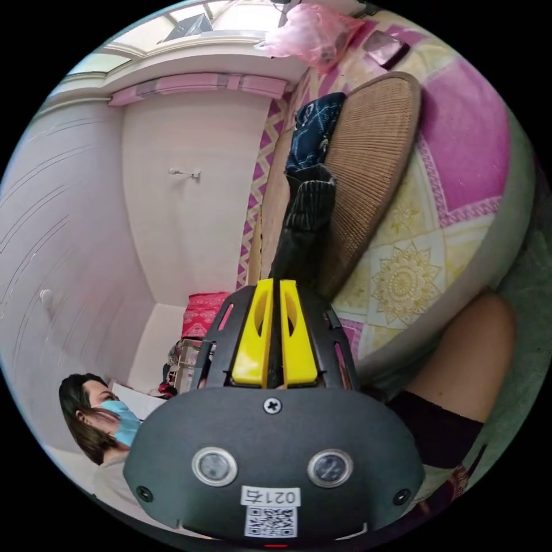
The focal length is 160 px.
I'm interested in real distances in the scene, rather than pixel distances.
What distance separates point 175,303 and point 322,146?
5967 millimetres

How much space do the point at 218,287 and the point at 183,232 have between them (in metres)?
1.950

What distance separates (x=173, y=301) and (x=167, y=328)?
979mm

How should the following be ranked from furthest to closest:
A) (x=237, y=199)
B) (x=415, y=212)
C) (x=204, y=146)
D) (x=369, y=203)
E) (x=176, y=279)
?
(x=176, y=279) → (x=237, y=199) → (x=204, y=146) → (x=369, y=203) → (x=415, y=212)

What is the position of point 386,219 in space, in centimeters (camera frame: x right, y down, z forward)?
(20.9, -11.8, 25.9)

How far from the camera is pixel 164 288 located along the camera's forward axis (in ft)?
14.534

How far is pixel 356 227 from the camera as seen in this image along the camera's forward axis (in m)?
0.331

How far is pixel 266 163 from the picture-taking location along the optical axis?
2446 mm

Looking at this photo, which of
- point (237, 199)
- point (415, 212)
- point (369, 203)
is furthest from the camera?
point (237, 199)

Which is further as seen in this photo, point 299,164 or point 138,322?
point 138,322

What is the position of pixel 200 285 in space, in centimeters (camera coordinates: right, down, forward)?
(-228.5, 12.0, 452.1)

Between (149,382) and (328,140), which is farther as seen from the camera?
(149,382)

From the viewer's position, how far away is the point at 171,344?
159.44 inches

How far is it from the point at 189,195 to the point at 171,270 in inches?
88.92

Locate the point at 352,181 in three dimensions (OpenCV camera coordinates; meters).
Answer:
(0.192, -0.256, 0.346)

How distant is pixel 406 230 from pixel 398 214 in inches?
1.46

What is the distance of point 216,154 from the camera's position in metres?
2.264

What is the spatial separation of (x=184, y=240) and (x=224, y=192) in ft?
5.028

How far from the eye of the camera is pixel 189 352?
414.3cm

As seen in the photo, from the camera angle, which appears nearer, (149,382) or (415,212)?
(415,212)

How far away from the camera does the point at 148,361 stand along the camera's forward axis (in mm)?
3539

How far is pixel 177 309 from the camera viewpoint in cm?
486.8

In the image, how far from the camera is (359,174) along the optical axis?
31.8cm
